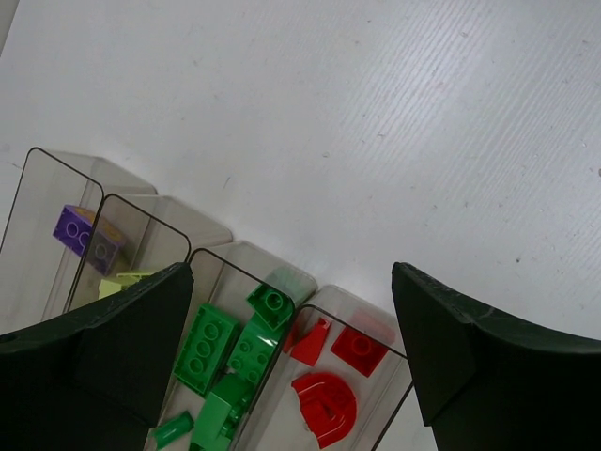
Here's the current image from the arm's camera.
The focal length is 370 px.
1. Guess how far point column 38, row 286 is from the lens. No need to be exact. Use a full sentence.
Seen from the camera, point column 38, row 286 lies at a depth of 354 mm.
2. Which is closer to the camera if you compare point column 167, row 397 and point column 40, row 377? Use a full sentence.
In the depth comparison of point column 167, row 397 and point column 40, row 377, the closer one is point column 40, row 377.
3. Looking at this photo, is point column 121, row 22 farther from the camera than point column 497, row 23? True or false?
True.
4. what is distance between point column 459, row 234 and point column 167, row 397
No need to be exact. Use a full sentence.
Measured point to point, point column 459, row 234 and point column 167, row 397 are 277 mm apart.
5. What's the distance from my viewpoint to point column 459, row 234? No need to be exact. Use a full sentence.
Measured from the camera, point column 459, row 234 is 246 mm away.
